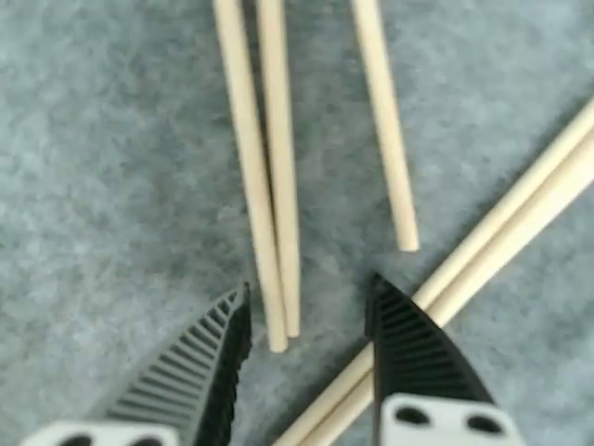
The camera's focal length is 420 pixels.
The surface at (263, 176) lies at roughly 11.8 centimetres from the camera.
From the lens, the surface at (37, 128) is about 11.7 centimetres away.
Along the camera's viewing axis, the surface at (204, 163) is 12.1 centimetres out.
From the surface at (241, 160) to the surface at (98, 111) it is 4.1 centimetres.
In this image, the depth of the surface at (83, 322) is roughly 14.1 centimetres.
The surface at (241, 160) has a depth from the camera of 11.7 centimetres.
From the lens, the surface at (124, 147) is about 11.9 centimetres away.
